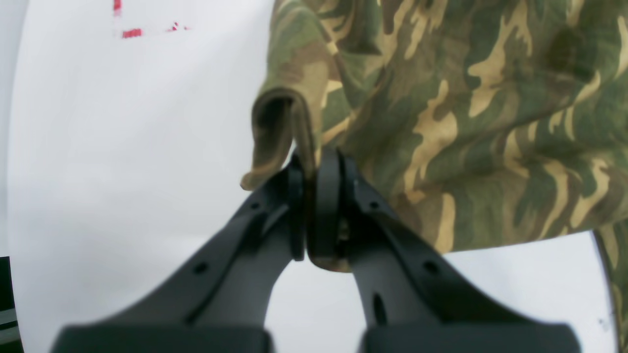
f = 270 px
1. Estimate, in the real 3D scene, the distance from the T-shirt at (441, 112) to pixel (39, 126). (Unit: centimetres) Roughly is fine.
40cm
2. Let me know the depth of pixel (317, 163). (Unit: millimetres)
100mm
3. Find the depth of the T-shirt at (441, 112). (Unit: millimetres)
180mm
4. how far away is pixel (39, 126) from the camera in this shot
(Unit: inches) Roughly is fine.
11in
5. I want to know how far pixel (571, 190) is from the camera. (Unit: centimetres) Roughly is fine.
16cm
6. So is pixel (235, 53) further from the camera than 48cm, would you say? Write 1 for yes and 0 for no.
0
